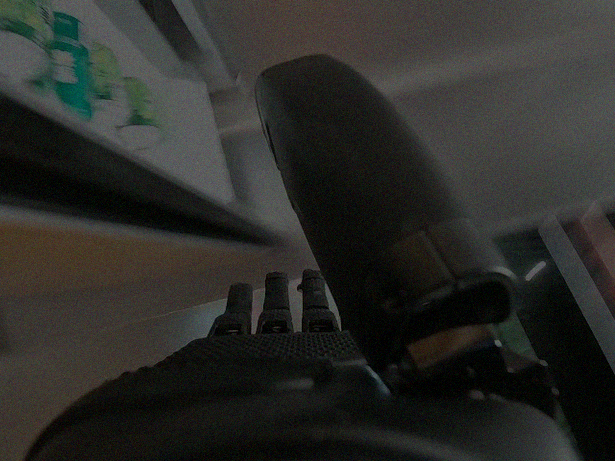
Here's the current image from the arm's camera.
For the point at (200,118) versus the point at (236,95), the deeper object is the point at (236,95).
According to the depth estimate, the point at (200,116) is 659 millimeters from the camera.
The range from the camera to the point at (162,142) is 666 millimeters.
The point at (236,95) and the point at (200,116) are 155 millimeters apart.
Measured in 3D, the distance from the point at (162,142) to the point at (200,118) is 103 millimeters.
